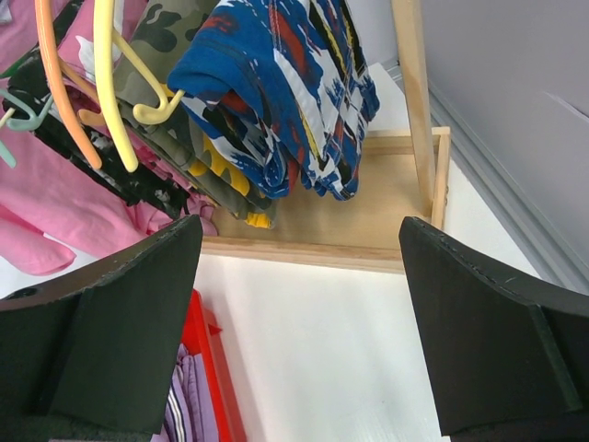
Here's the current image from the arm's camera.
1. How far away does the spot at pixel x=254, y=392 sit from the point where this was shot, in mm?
518
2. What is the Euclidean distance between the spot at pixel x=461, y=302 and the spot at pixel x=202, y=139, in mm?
316
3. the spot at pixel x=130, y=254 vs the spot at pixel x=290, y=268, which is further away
spot at pixel x=290, y=268
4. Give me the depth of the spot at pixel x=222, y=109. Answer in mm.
327
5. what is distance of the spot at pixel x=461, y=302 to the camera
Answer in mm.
100
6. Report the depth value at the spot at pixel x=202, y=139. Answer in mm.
364
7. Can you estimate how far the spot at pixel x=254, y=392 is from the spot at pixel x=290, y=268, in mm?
198
